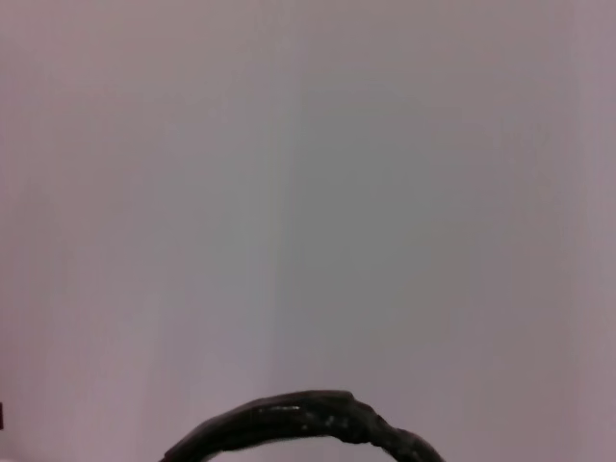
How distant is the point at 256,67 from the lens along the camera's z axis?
372mm

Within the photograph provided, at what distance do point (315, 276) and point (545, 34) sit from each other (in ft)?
0.62

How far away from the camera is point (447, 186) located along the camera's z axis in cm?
32.3

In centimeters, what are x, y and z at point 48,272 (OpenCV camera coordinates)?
(-18.5, 2.8, 40.9)

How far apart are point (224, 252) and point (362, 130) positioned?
118 mm

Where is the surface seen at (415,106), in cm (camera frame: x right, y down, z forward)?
(5.7, -7.2, 33.2)

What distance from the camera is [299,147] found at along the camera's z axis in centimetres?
36.1

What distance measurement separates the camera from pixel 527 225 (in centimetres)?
31.5

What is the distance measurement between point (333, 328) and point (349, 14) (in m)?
0.19

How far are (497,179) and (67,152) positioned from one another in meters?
0.29

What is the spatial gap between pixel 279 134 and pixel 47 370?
0.741 ft

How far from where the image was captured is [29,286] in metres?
0.41

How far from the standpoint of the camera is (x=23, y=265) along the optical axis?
41.5 cm

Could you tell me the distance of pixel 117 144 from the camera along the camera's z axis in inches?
15.98

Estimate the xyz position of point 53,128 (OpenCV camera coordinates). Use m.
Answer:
(-0.186, -0.074, 0.420)

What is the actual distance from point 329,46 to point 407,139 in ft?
0.25

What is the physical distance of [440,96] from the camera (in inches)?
12.95

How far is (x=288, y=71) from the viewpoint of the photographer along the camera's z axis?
36.3cm
